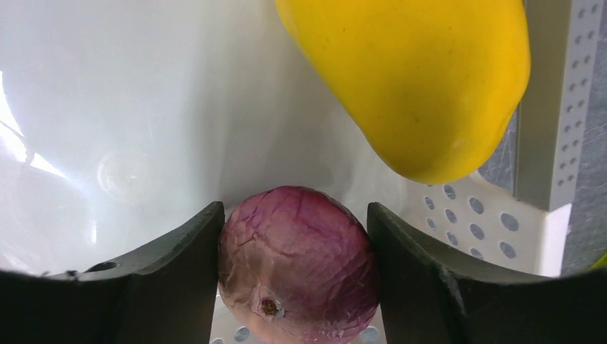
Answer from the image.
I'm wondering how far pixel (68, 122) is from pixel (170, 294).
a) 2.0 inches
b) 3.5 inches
b
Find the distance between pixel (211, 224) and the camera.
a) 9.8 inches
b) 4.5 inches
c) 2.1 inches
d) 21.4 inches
b
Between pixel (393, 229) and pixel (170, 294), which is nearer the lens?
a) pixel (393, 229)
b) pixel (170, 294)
b
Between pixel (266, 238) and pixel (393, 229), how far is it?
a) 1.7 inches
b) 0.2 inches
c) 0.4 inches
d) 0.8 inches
a
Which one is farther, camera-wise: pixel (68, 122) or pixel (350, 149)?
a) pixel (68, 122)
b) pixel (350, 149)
b
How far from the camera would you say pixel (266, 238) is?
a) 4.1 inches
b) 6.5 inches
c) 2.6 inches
a
